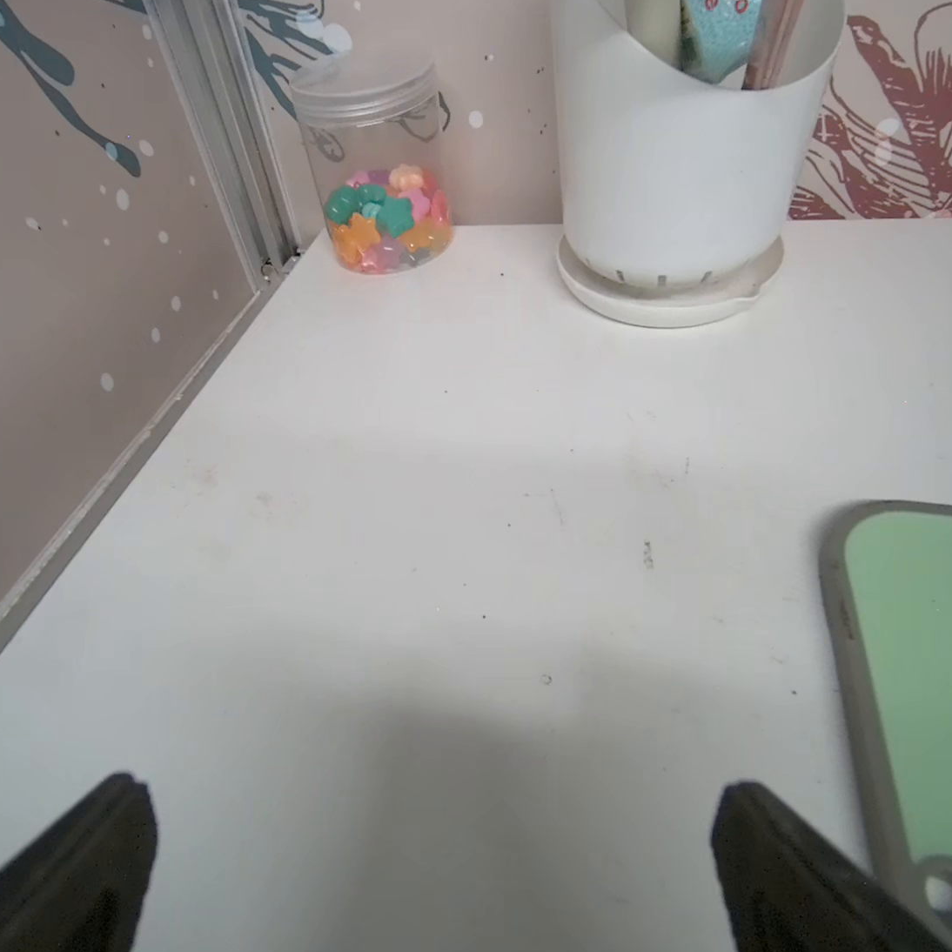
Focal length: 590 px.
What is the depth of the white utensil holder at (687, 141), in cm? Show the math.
True size ≈ 11.0 cm
Opposite edges: (559, 144), (807, 144)
Size in pixels = 807 - 559 = 248 px
Depth = focal length × true size / size in pixels = 590 × 11.0 / 248 = 26.2 cm
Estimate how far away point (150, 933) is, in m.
0.16
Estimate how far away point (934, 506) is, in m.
0.21
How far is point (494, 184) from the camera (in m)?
0.43
